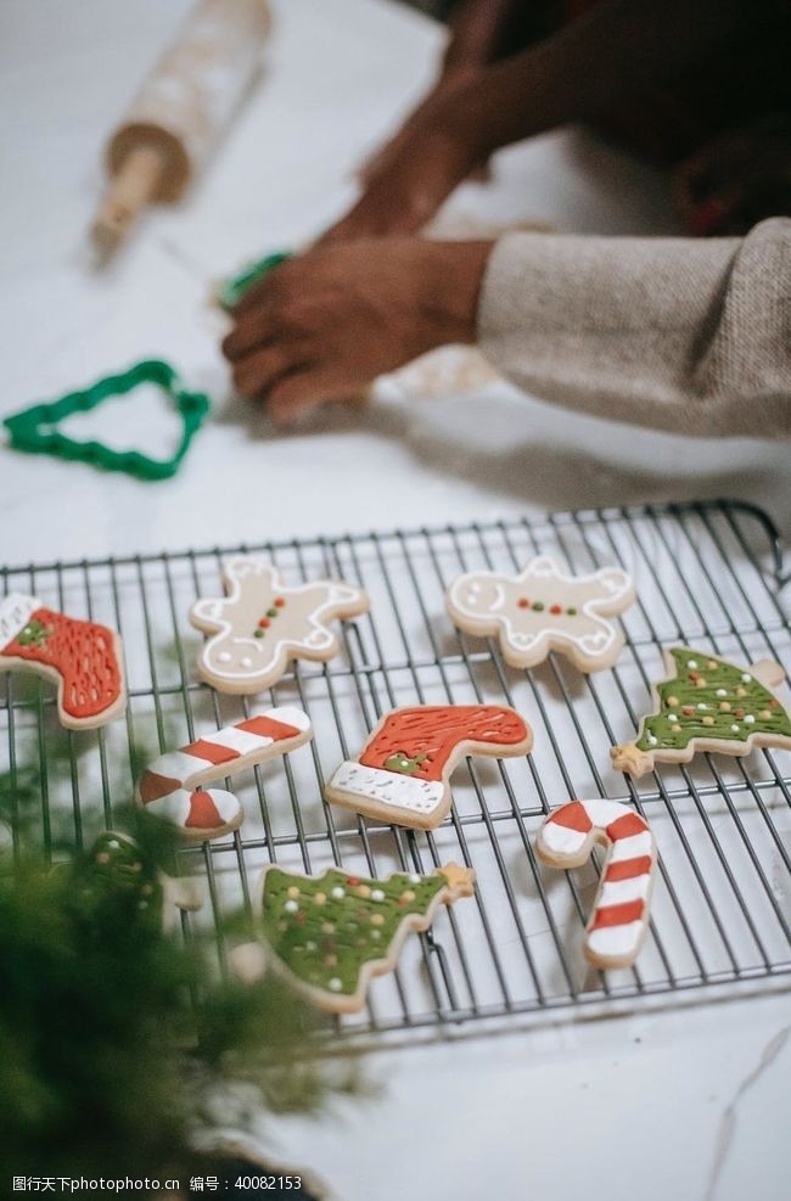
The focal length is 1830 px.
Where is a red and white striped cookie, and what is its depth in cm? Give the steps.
Location: (218, 763)
Endpoints: (155, 815), (301, 711)
Size in the image = √((301 − 155)² + (815 − 711)²) = 179 px
Real size ≈ 7.3 cm
Distance = focal length × real size ÷ size in the image = 1830 × 7.3 ÷ 179 = 74.6 cm
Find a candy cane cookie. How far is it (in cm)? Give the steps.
Location: (616, 876)
Endpoints: (585, 801), (630, 965)
Size in the image = √((630 − 585)² + (965 − 801)²) = 170 px
Real size ≈ 6.7 cm
Distance = focal length × real size ÷ size in the image = 1830 × 6.7 ÷ 170 = 72.1 cm
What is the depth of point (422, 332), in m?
0.943
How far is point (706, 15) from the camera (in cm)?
102.0
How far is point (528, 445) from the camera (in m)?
0.978
